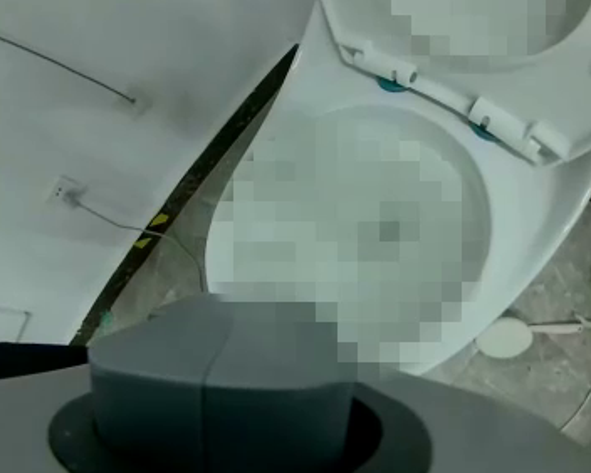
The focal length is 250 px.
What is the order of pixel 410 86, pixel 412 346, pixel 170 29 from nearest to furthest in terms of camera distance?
pixel 412 346 < pixel 410 86 < pixel 170 29

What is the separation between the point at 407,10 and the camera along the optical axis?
0.218 m

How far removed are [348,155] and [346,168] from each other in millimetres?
25

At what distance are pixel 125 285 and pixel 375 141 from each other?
3.319 ft

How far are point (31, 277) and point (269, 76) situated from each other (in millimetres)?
1111

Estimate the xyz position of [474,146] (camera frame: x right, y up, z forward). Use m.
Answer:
(0.223, 0.105, 0.278)

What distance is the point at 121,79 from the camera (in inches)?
19.25

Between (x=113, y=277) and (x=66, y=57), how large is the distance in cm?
76.3

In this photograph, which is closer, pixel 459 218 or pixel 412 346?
pixel 412 346

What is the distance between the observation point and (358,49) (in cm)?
30.1

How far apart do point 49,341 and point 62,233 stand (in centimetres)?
53.8

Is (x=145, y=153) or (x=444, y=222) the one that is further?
(x=145, y=153)

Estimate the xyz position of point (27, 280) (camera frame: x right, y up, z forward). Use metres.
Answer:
(-0.838, -0.159, 0.531)

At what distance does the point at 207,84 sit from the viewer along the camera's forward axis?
0.694 metres

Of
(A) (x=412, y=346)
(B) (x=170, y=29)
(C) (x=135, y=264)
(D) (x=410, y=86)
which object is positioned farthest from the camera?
(C) (x=135, y=264)

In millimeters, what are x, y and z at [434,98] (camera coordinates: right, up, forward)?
(184, 174, 291)

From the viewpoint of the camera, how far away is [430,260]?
360 mm

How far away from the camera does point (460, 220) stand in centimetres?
33.2

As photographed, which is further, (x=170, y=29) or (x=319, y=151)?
(x=170, y=29)

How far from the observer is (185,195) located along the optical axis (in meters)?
0.870

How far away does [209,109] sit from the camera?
0.754 metres

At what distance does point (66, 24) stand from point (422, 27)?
690 millimetres

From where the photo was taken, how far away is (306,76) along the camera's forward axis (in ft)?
1.164
